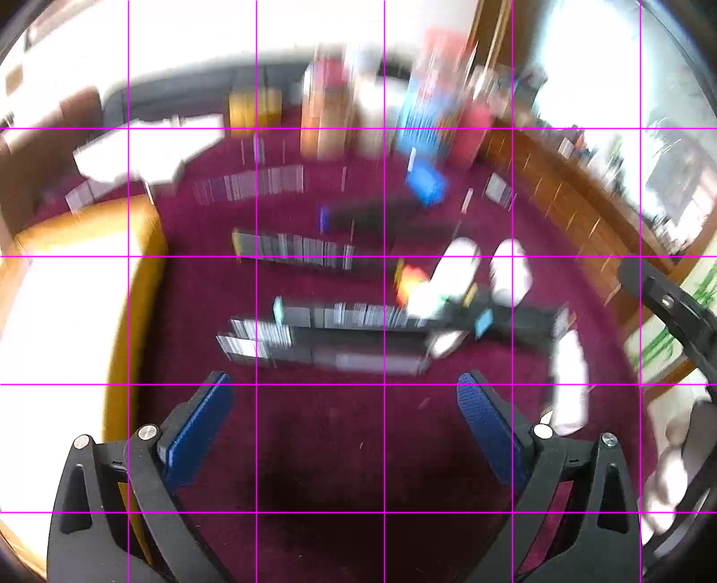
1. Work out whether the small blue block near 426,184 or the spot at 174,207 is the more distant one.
The farther one is the small blue block near 426,184.
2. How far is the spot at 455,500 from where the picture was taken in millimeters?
Close to 130 mm.
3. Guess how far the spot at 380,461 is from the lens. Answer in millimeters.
143 mm or so.
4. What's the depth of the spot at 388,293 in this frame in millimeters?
Looks like 213 mm.
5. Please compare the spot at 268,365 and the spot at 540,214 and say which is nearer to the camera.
The spot at 268,365 is nearer.
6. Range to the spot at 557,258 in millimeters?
That's 295 mm.
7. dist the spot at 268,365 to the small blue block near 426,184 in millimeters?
Around 265 mm.
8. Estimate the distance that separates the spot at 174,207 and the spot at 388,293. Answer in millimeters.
223 mm or so.
